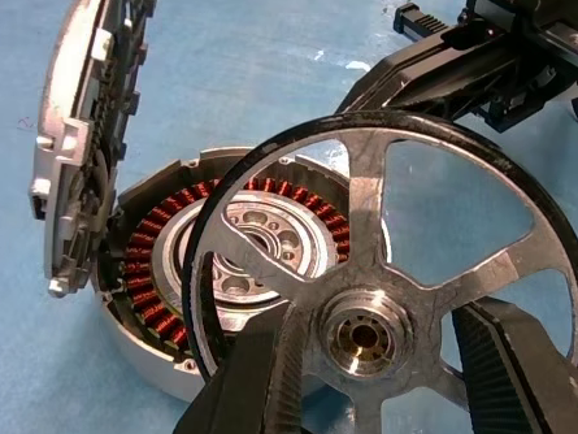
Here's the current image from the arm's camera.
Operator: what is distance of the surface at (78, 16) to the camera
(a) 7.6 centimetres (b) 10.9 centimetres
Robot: b
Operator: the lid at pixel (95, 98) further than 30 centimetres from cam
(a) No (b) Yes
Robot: a
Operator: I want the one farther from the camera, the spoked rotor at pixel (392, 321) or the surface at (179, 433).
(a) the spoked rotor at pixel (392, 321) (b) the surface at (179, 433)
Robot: a
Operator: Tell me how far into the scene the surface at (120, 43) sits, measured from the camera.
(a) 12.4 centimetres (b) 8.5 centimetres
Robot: a
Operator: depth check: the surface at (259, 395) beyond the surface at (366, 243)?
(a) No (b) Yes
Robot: a
